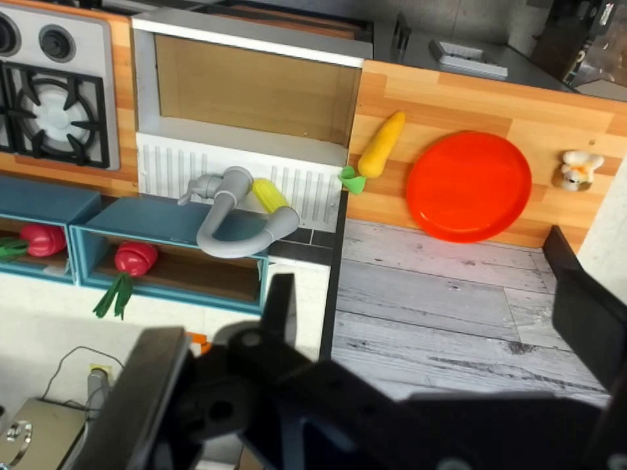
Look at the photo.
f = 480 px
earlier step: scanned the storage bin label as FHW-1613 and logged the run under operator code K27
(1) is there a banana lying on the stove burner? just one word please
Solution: no
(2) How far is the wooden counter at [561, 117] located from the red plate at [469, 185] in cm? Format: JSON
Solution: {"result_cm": 15.4}
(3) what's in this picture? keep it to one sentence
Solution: a toy kitchen seen from above past a black gripper, with a stove, a sink with a grey faucet, a red plate, some toy vegetables and a small whitish figure on the wooden counter.
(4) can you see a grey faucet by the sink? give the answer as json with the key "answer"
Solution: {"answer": "yes"}
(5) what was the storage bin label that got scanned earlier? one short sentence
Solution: the storage bin label was FHW-1613.
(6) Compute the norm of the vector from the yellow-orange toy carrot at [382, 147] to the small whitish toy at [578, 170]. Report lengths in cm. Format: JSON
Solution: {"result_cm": 28.7}
